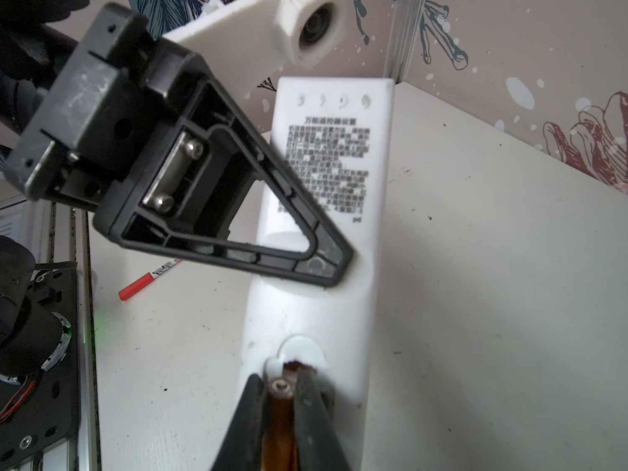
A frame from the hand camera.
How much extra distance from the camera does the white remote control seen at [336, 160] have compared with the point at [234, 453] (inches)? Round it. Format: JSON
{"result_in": 2}
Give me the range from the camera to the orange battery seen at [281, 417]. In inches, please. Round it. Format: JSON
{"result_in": 3}
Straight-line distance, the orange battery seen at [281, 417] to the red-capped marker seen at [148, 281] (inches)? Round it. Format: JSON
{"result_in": 13}
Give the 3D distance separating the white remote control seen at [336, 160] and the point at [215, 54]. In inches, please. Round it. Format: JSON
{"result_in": 3}
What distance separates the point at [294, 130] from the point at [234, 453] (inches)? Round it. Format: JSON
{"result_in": 4}
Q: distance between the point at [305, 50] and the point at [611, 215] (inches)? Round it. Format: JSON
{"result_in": 20}
